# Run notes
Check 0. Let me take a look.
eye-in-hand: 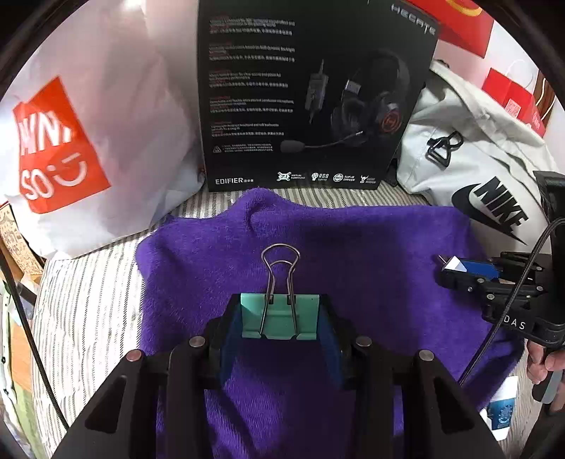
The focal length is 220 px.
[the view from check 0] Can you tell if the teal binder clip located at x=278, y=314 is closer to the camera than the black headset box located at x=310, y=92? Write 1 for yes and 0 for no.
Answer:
1
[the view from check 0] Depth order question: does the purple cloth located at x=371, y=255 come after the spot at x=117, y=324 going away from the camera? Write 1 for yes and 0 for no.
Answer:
1
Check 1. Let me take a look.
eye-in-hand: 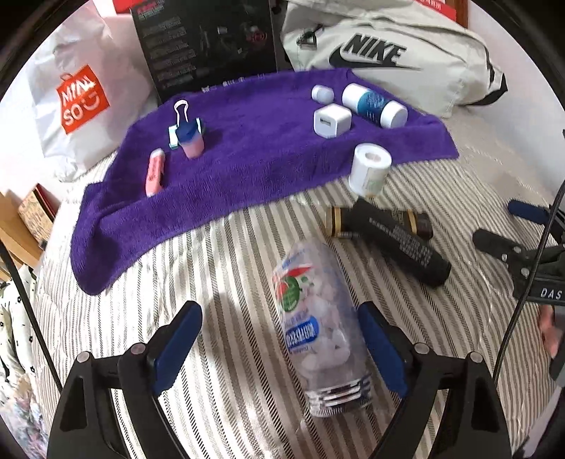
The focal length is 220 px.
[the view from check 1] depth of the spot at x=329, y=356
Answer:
8.1 centimeters
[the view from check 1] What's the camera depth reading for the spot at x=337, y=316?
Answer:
8.7 centimeters
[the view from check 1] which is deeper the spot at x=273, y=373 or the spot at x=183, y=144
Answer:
the spot at x=183, y=144
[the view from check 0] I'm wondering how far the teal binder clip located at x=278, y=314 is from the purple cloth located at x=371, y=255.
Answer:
12.1 centimeters
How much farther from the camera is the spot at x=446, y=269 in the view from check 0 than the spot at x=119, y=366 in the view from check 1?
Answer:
10.7 centimeters
